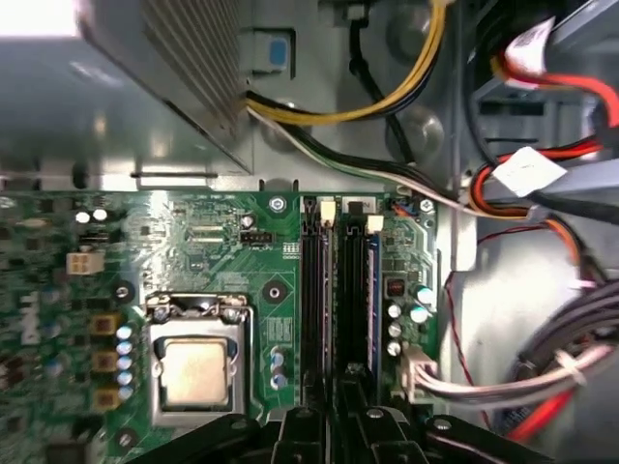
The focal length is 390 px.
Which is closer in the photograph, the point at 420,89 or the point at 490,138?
the point at 420,89

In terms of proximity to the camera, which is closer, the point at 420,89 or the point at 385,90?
the point at 420,89

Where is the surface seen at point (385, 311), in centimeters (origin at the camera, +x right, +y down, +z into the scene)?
(3.7, 3.5, 18.2)

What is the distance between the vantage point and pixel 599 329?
136 mm

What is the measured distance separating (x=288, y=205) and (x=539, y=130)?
0.132m

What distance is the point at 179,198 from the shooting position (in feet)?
0.616

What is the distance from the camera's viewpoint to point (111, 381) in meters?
0.188

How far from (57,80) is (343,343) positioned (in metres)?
0.155

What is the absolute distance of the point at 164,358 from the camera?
0.185 m

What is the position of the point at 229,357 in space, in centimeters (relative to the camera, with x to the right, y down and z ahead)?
(-3.8, 5.8, 18.5)

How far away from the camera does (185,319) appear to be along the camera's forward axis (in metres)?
0.185

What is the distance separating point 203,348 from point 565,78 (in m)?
0.180

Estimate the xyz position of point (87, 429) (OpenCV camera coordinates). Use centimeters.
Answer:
(-11.1, 9.7, 19.0)

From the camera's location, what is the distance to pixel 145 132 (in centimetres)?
9.9

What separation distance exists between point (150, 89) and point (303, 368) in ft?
0.502

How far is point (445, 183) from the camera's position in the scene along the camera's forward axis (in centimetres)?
19.6

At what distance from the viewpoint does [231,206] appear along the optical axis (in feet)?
0.618

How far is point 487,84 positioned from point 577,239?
79mm

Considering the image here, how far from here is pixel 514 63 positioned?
0.135 metres

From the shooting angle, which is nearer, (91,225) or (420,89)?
(420,89)

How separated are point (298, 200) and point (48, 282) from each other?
0.130m
